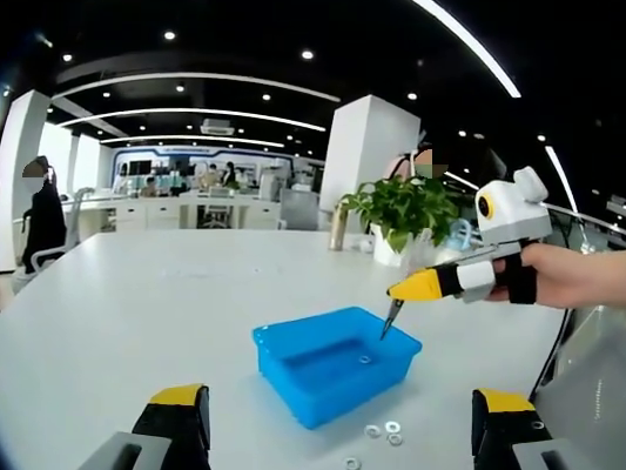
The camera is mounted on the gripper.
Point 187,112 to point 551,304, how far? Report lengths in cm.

553.3cm or so.

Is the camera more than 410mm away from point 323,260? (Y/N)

Y

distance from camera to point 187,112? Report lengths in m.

Approximately 4.125m.

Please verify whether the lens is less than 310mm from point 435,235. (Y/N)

N

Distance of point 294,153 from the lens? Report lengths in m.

I'd estimate 5.347m.

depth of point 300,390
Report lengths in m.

0.175m from the camera.

